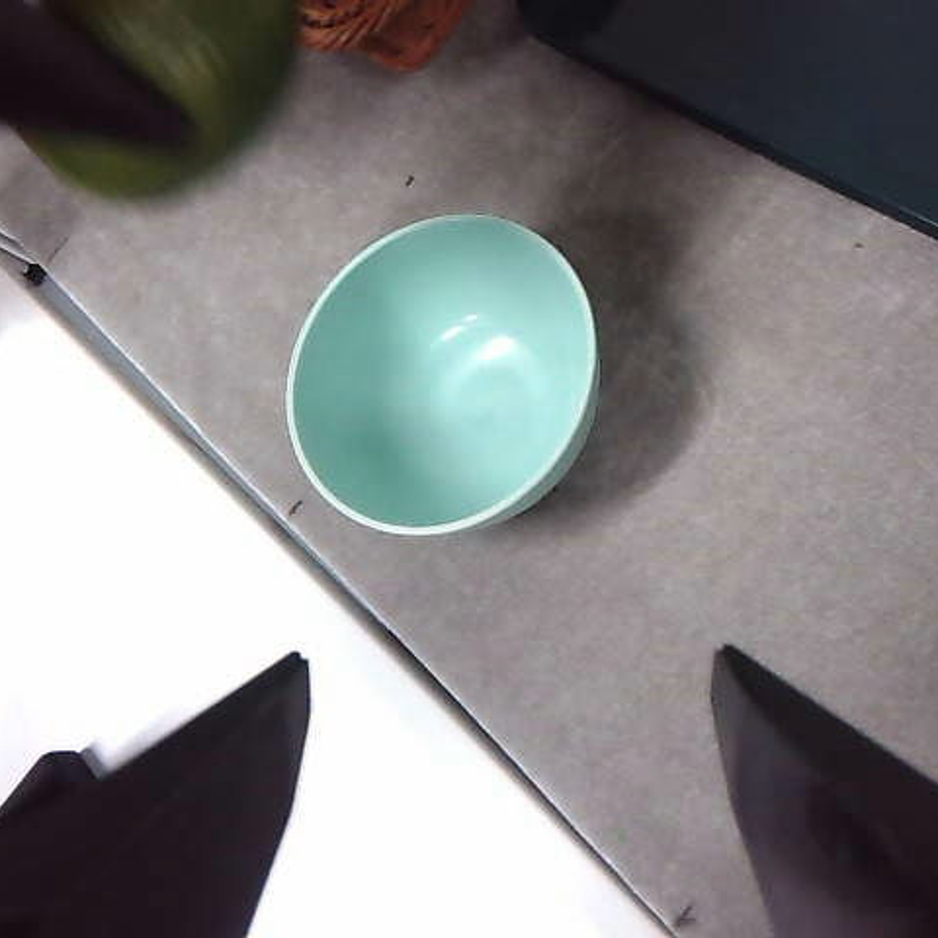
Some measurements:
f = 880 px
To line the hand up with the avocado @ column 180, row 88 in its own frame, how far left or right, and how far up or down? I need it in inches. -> Left 2.1 inches, up 3.0 inches.
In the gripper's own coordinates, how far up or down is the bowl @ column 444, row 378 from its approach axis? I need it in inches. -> Down 1.0 inches.
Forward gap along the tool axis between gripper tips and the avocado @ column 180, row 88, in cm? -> 4.9 centimeters.
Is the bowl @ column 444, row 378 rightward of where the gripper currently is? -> No.
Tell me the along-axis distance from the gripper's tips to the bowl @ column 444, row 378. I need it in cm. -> 24.9 centimeters.
